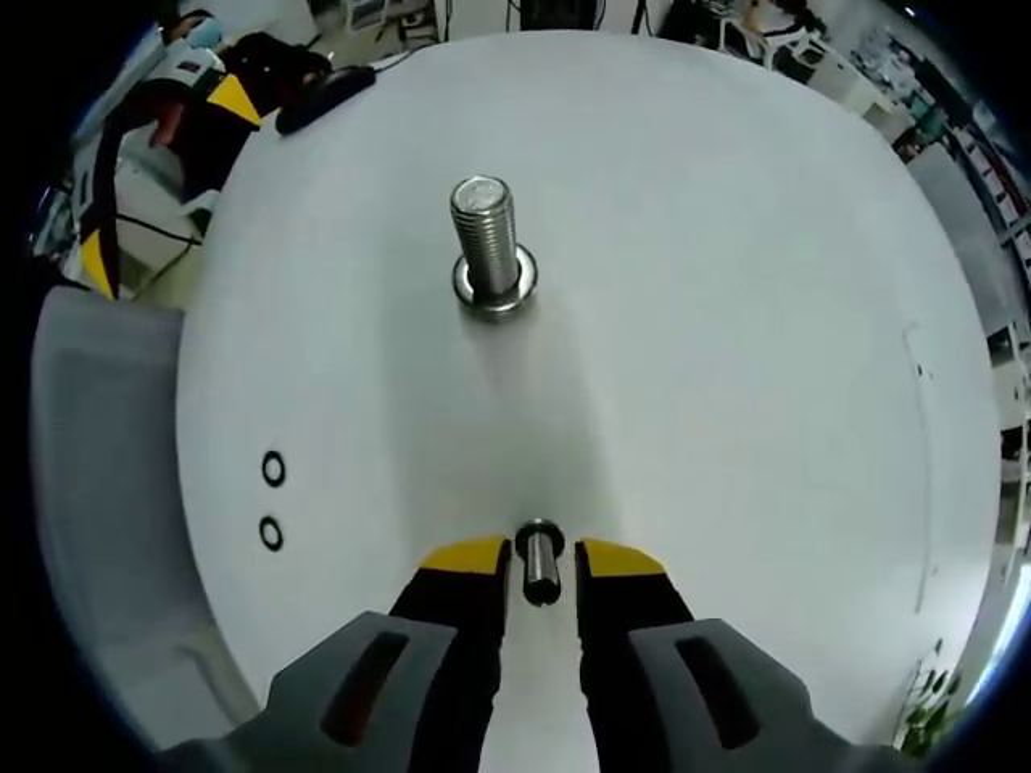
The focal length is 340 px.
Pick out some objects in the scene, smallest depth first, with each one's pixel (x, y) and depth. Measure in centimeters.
- large silver bolt: [493, 276], 12.1 cm
- metal washer: [548, 529], 13.1 cm
- metal washer: [514, 298], 13.5 cm

